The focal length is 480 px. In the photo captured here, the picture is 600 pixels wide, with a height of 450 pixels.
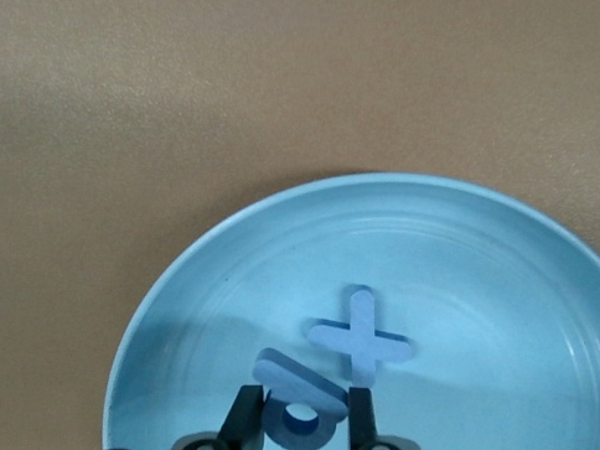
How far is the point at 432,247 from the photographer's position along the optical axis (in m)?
0.155

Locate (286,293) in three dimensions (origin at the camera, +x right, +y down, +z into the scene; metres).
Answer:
(-0.004, 0.024, 0.168)

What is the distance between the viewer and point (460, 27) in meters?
0.152

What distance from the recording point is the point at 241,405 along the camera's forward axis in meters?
0.142

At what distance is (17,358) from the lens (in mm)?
188

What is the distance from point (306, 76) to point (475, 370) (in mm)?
118

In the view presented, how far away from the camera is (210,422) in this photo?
17.7 cm

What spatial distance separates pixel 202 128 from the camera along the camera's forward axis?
167 millimetres

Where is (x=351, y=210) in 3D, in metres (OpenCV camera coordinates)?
(0.017, -0.005, 0.153)

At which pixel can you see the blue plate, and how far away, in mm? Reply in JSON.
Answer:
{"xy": [529, 305], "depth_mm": 154}

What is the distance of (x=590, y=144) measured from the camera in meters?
0.151

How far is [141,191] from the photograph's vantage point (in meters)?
0.173

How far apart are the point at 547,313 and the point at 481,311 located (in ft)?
0.069

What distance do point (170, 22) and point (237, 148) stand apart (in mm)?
46
